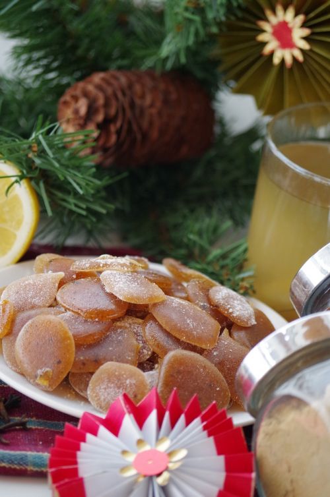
<question>Which of the sugar-coated candy slice at (45, 351) and the pine cone is at the front, depth-wise?</question>
<answer>sugar-coated candy slice</answer>
<question>Would the sugar-coated candy slice at (45, 351) go between two walls 0.06 metres apart?</question>
<answer>Yes</answer>
<question>What distance separates the red center of gold rosette at (150, 462) from the camera? Use m. Digits only.</question>
<answer>0.379</answer>
<question>Please work out how wide the pine cone is. Use m. Digits only.</question>
<answer>0.058</answer>
<question>how far between the sugar-coated candy slice at (45, 351) and the pine cone at (139, 116)
Use m. Digits only.</question>
<answer>0.206</answer>
